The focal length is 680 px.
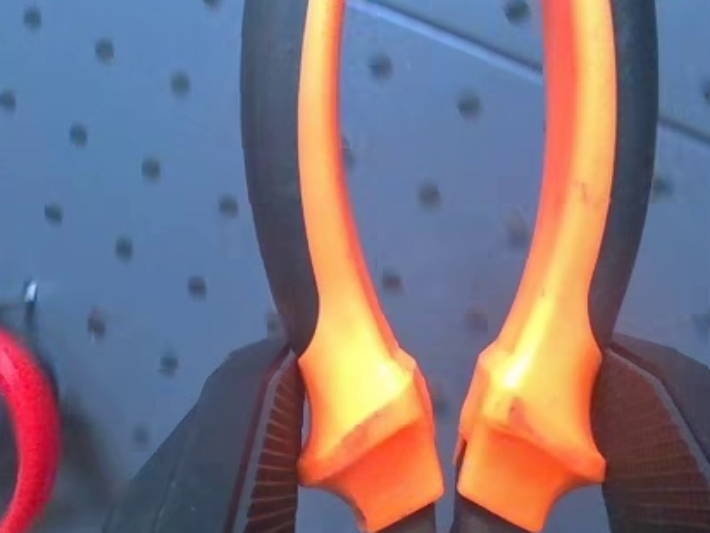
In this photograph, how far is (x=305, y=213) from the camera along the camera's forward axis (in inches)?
3.22

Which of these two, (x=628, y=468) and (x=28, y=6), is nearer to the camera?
(x=628, y=468)

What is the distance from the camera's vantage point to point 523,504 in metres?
0.085

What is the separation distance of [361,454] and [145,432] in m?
0.118

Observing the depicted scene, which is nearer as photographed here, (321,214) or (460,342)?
(321,214)

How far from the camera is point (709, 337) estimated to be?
0.153 m

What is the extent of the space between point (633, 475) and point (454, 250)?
0.294ft

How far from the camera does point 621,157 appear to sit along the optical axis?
8.0 centimetres

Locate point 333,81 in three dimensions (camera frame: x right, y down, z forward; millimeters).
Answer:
(-3, -22, 81)

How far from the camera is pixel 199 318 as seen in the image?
18.0 cm

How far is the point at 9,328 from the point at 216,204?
0.231 ft

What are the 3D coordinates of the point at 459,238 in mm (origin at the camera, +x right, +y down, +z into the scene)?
(25, -7, 165)

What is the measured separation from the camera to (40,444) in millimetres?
154

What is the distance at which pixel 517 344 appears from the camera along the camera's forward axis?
85mm

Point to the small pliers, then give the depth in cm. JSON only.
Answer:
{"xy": [533, 390], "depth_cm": 8.3}

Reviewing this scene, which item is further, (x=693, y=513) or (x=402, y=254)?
(x=402, y=254)

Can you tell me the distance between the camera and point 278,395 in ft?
0.267
